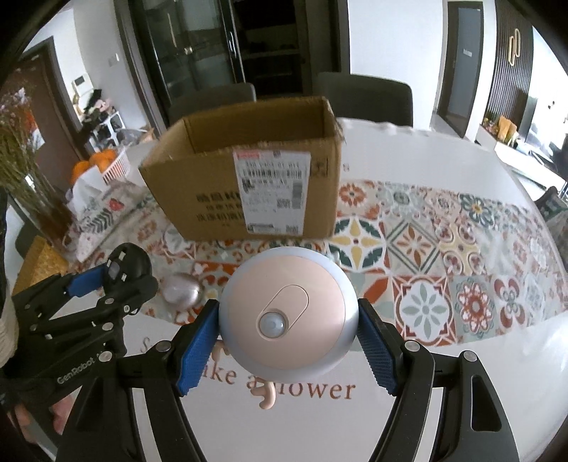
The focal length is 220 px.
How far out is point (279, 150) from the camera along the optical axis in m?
0.192

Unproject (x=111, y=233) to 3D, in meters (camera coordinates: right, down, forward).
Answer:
(-0.396, -0.025, 0.376)

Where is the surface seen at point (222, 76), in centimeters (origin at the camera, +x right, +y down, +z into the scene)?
(-46.4, -121.2, 119.0)

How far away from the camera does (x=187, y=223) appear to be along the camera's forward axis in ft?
0.957

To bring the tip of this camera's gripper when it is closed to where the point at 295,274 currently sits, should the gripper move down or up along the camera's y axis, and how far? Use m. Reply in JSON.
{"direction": "up", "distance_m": 0.023}

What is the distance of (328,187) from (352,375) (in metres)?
0.207

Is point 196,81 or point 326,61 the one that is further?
point 196,81

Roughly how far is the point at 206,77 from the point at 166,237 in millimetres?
1535

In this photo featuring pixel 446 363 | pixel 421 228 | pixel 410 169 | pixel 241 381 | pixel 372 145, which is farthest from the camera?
pixel 372 145

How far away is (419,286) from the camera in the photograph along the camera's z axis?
24.9 centimetres

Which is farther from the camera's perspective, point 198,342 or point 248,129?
point 248,129

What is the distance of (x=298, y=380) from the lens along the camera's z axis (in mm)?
90

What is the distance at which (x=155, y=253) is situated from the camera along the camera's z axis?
1.071 ft

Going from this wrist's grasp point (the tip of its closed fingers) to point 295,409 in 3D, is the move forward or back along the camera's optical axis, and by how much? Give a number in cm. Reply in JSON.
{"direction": "forward", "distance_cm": 5.6}

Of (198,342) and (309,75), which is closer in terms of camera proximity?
(198,342)

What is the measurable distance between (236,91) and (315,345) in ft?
2.499

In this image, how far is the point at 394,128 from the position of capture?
513 millimetres

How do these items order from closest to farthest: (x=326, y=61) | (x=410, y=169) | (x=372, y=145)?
(x=410, y=169) → (x=372, y=145) → (x=326, y=61)

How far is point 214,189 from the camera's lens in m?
0.235

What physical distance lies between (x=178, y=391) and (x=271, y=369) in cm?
4.4

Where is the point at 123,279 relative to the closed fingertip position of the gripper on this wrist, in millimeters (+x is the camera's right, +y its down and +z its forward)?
(-125, -10, 2)

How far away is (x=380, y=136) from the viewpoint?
485 mm

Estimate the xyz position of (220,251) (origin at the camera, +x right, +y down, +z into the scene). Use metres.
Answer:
(-0.098, 0.009, 0.316)

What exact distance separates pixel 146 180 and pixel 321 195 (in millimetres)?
214

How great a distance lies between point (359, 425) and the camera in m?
0.164

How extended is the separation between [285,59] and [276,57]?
0.458 ft

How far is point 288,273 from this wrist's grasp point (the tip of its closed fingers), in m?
0.038
